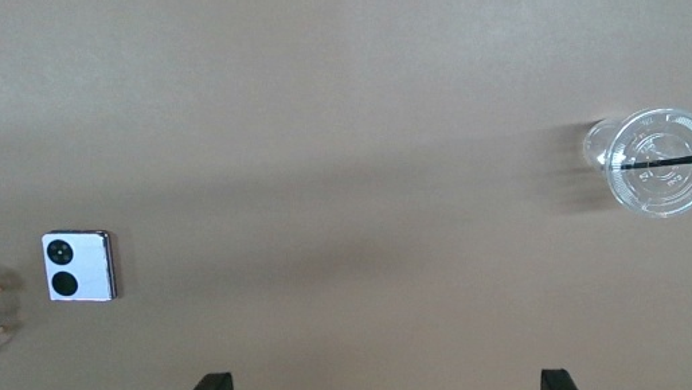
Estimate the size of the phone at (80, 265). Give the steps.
Physical size ≈ 8.3 cm
Edges: (46, 269), (112, 262)
Size in the image = √((112 − 46)² + (269 − 262)²) = 66 px
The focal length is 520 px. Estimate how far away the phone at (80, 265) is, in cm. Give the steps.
Distance from the camera = focal length × physical size ÷ size in the image = 520 × 8.3 ÷ 66 = 65.4 cm
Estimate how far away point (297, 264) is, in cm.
62.8
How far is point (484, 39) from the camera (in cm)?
57.1
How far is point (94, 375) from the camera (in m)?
0.666
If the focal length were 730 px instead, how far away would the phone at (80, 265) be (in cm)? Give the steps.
Distance from the camera = focal length × physical size ÷ size in the image = 730 × 8.3 ÷ 66 = 91.8 cm
